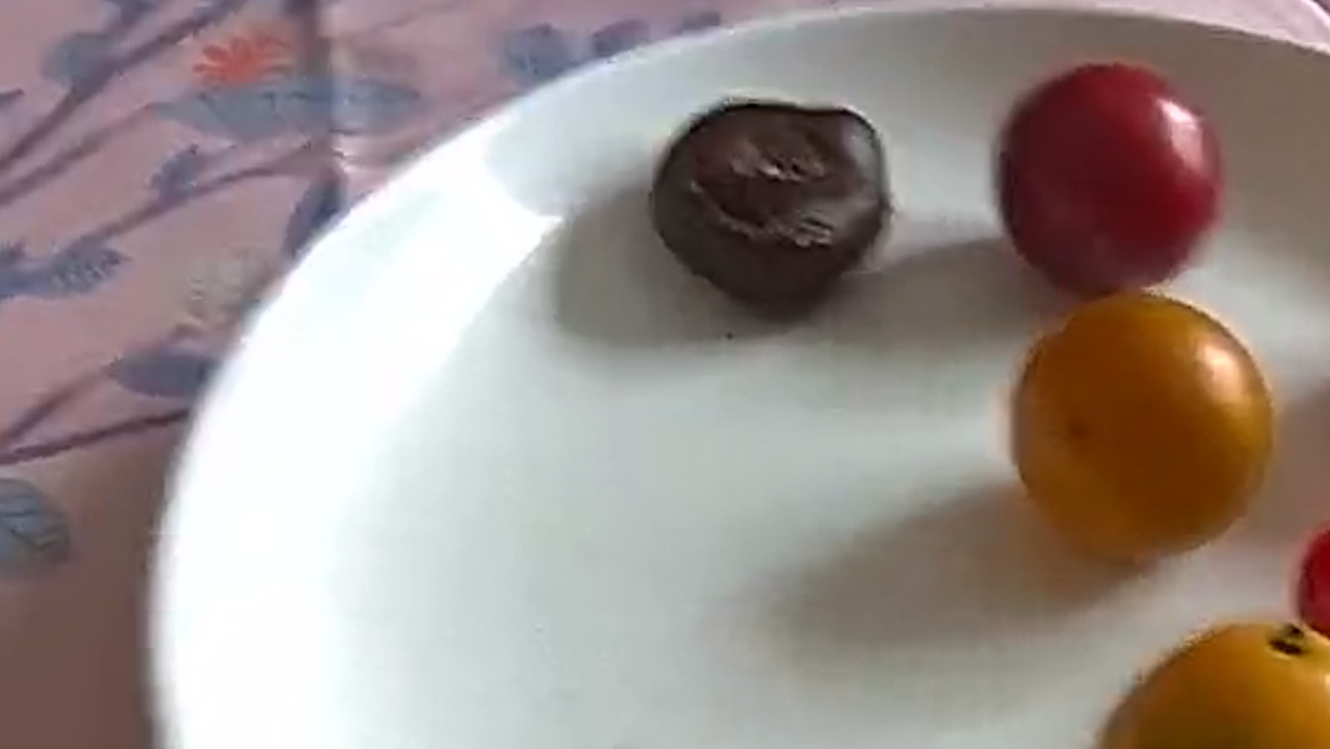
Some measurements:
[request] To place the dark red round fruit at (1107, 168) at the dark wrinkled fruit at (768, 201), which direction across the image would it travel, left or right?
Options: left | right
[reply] left
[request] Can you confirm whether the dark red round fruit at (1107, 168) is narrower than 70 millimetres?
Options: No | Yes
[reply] Yes
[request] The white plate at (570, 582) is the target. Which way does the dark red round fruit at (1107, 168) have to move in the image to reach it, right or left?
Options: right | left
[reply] left
